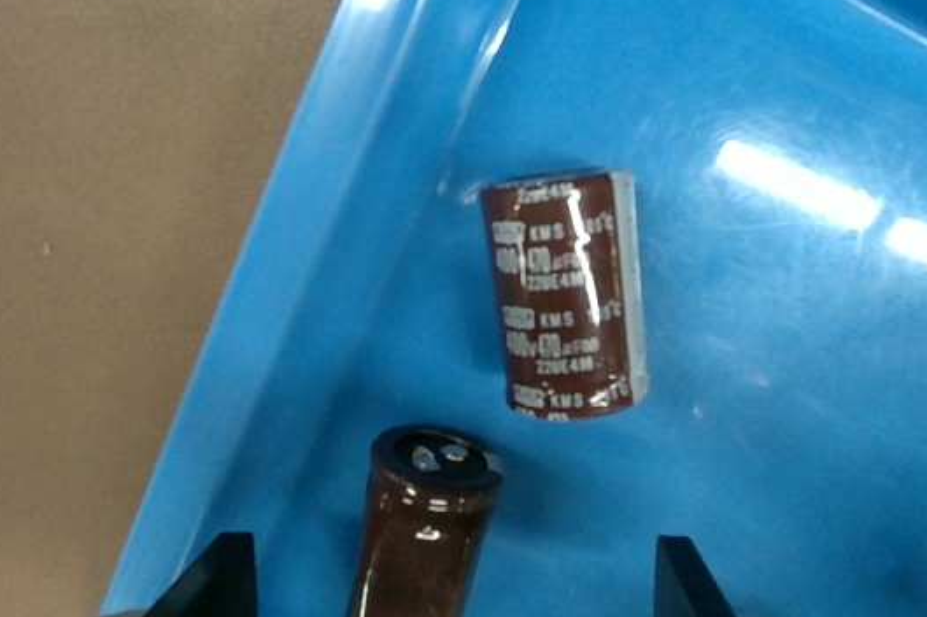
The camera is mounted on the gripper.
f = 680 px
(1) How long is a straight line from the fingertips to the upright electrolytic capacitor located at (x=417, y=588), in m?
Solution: The fingertips are 0.024 m from the upright electrolytic capacitor located at (x=417, y=588).
